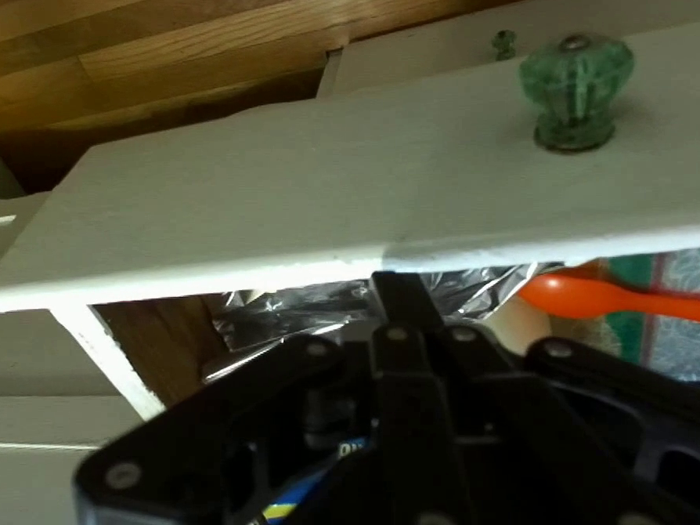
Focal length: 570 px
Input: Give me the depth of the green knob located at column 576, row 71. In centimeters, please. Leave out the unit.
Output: 16.1
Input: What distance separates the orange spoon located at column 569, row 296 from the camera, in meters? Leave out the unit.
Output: 0.225
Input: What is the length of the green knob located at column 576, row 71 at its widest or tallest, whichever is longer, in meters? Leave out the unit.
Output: 0.035
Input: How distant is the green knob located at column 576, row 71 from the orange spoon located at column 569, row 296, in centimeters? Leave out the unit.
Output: 9.9
